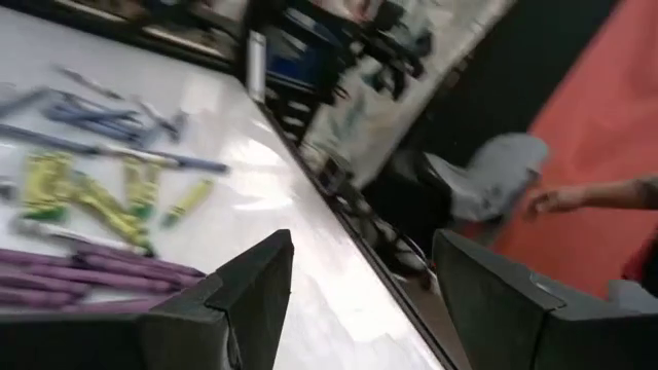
In this photo, of pixel (606, 163) and pixel (37, 147), the more distant one is pixel (606, 163).
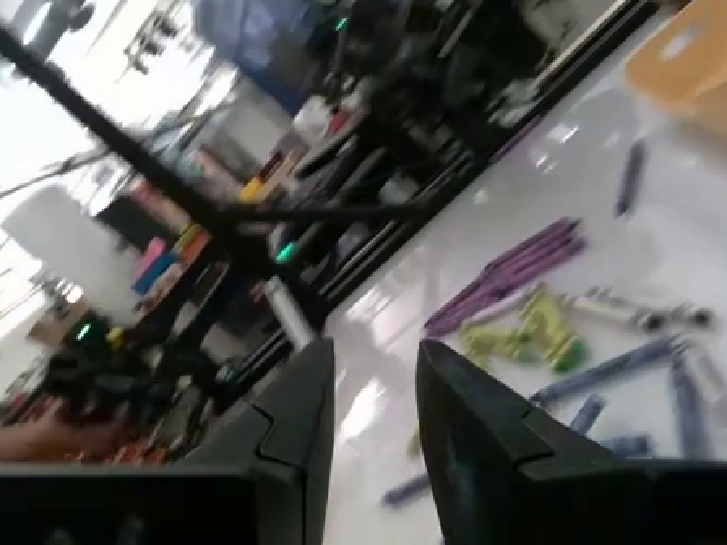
In this photo, of pixel (88, 60) and pixel (682, 111), the more distant one is pixel (88, 60).
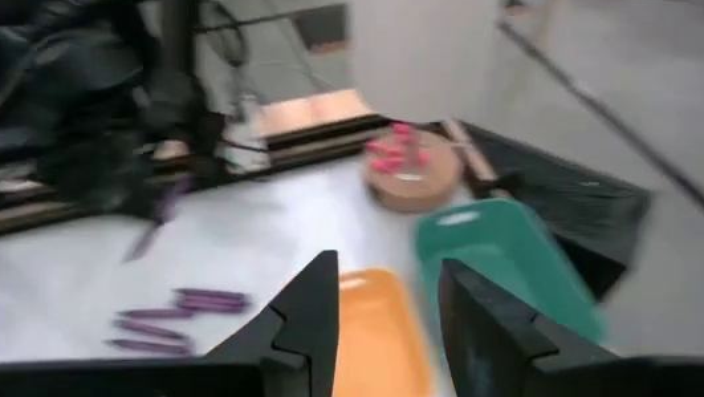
In this photo, of pixel (40, 56) and pixel (560, 41), the more distant one is pixel (560, 41).
